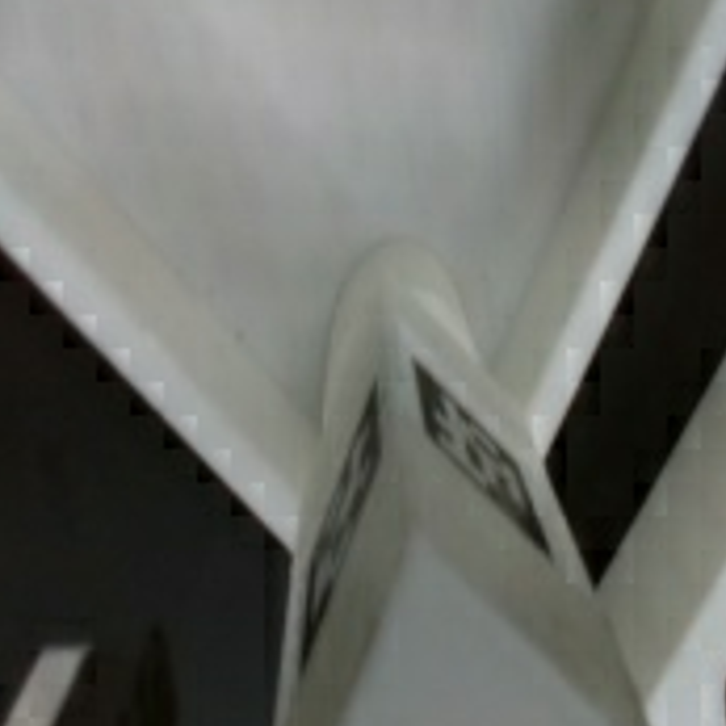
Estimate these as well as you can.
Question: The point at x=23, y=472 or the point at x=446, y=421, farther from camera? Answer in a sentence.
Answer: Depth comparison of the point at x=23, y=472 and the point at x=446, y=421: the farther is the point at x=23, y=472.

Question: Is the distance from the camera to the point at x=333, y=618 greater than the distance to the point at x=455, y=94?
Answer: no

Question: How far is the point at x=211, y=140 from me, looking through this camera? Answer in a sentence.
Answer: The distance between the lens and the point at x=211, y=140 is 149 millimeters.

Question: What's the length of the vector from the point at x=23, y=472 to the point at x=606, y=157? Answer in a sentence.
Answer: In the real scene, the point at x=23, y=472 and the point at x=606, y=157 are separated by 140 millimeters, point to point.

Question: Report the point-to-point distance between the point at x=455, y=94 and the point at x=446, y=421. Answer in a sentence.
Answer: Taking depth into account, the point at x=455, y=94 and the point at x=446, y=421 are 70 millimeters apart.

